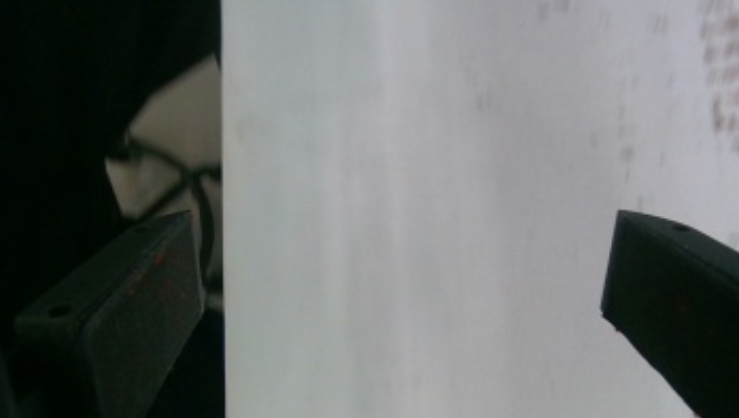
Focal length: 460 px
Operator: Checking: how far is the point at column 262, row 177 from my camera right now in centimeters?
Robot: 21.6 centimeters.
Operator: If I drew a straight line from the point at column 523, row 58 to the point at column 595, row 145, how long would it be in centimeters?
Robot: 5.2 centimeters.
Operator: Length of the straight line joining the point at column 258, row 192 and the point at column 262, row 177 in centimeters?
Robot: 0.7 centimeters.
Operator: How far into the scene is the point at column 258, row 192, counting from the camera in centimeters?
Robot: 21.6 centimeters.
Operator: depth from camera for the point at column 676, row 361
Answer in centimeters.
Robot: 8.0 centimeters.
